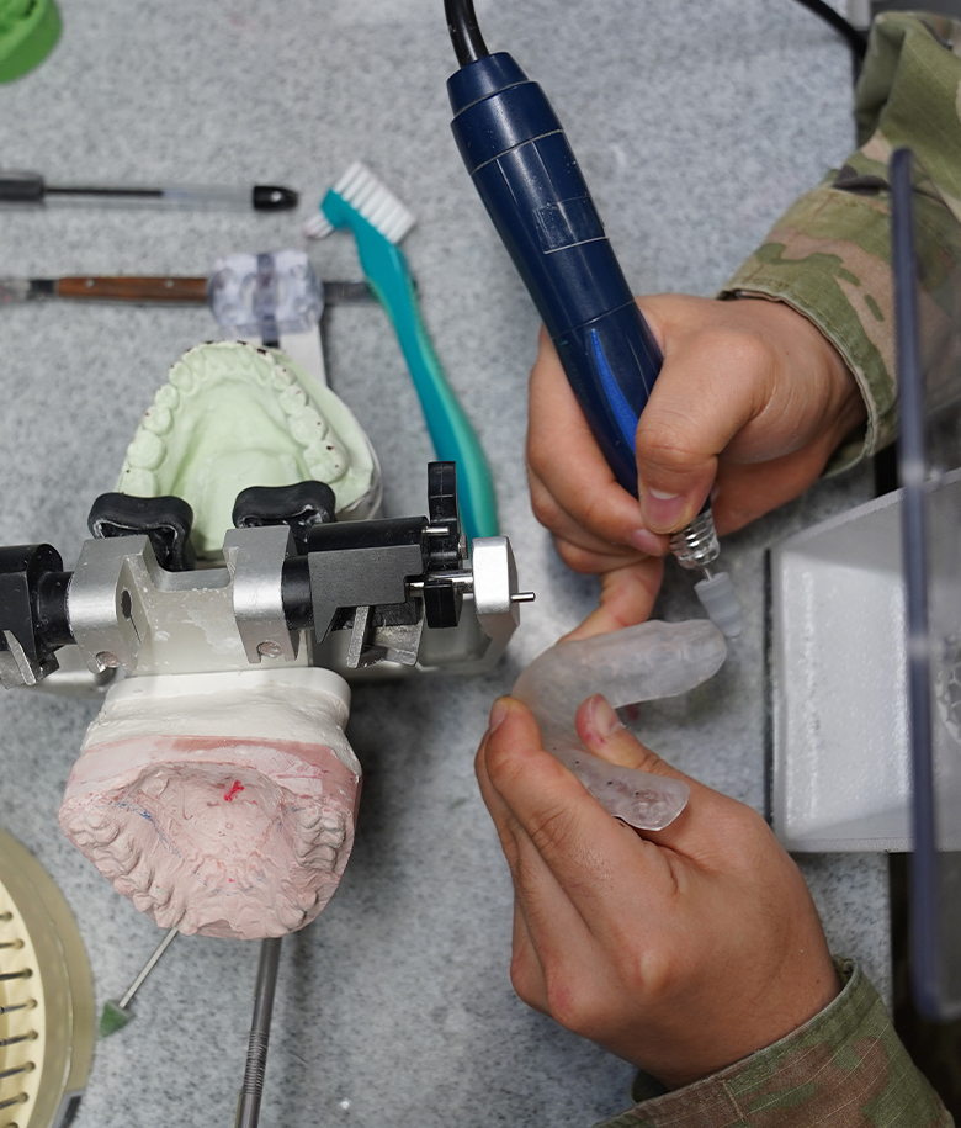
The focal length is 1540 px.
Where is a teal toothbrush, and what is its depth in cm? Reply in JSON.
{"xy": [412, 332], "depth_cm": 44.6}
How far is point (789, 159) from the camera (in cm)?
46.1
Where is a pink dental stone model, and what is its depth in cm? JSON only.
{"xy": [218, 796], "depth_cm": 34.2}
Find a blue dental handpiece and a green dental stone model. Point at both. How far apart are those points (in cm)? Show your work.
Blue dental handpiece: at (558, 248), depth ≈ 37.0 cm
Green dental stone model: at (245, 438), depth ≈ 38.8 cm
Offset in the image plane ≈ 8.9 cm
Depth offset = 38.8 - 37.0 = 1.8 cm
Total distance = √(offset in the image plane² + depth offset²) = √(8.9² + 1.8²) = 9.1 cm
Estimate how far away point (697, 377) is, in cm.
37.4
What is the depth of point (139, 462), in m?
0.377
